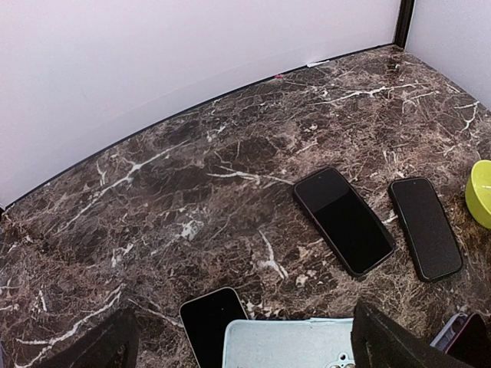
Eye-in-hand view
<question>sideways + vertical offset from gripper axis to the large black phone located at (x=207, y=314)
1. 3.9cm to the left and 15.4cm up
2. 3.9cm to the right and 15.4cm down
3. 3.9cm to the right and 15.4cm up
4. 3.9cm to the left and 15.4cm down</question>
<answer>4</answer>
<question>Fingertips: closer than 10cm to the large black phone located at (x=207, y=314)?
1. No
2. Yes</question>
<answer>1</answer>
